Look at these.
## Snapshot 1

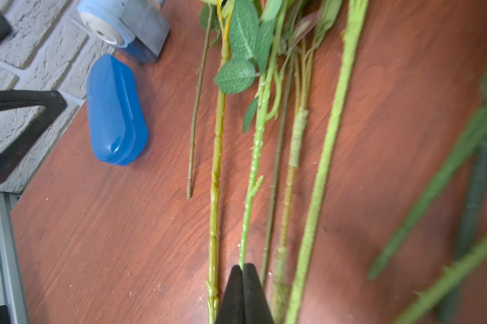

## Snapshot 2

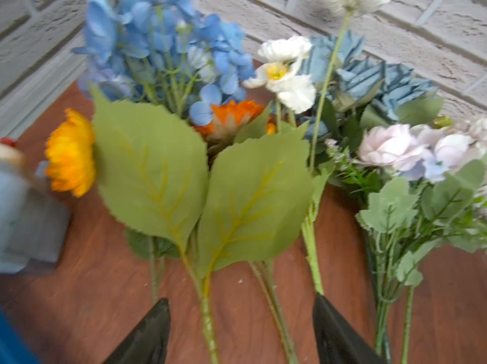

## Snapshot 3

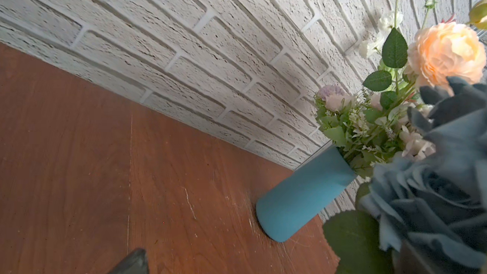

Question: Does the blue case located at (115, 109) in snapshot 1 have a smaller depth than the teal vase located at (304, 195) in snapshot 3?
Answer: Yes

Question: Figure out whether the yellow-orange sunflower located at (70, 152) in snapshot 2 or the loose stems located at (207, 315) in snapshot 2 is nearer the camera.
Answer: yellow-orange sunflower

